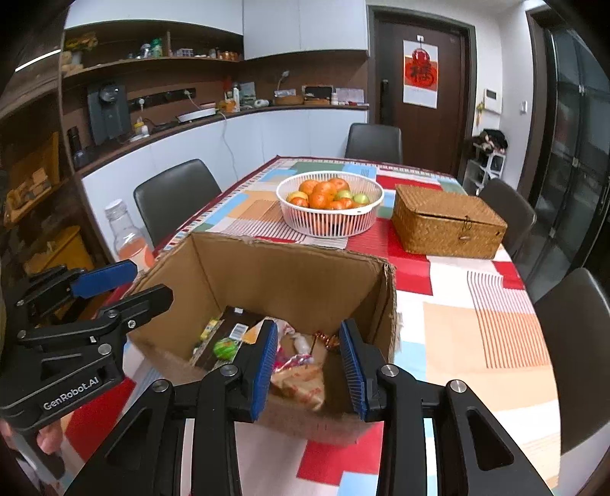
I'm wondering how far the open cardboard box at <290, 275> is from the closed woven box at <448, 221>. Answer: Approx. 33.8 cm.
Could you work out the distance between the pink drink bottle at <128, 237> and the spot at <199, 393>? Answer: Approx. 36.5 cm.
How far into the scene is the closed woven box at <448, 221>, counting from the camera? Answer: Approx. 39.5 cm.
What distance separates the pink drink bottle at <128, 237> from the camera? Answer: Approx. 30.2 cm.
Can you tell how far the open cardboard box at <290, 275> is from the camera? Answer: Approx. 25.1 cm.
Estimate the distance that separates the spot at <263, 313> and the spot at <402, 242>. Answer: Approx. 33.1 cm.
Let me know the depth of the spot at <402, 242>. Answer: Approx. 47.6 cm.
